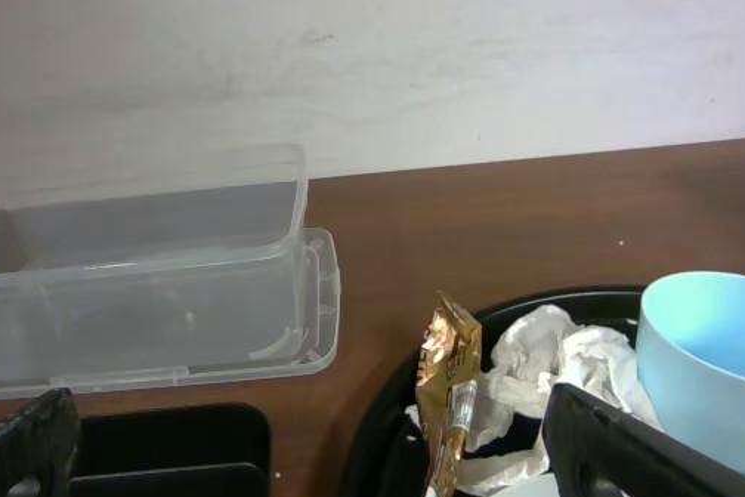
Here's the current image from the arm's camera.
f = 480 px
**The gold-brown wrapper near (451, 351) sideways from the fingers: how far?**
The left/right displacement of the gold-brown wrapper near (451, 351) relative to the tool tip is 7.7 cm to the right.

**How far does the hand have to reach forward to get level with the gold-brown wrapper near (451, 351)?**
In the gripper's forward direction, the gap from the tips to the gold-brown wrapper near (451, 351) measures 14.9 cm.

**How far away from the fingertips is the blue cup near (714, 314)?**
Measured from the fingertips, the blue cup near (714, 314) is 25.1 cm away.

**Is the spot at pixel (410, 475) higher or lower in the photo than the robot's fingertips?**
In the photo, the spot at pixel (410, 475) appears lower than the robot's fingertips.

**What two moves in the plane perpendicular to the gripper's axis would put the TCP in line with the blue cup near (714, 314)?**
The in-plane displacement from the gripper axis to the blue cup near (714, 314) amounts to 20.3 cm to the right and 6.7 cm down.

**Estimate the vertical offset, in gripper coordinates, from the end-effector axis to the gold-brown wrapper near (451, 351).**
For the arm to point straight at the gold-brown wrapper near (451, 351), its up/down shift in the gripper's own frame is 10.5 cm down.

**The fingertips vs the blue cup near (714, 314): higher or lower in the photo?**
In the photo, the fingertips appear lower than the blue cup near (714, 314).

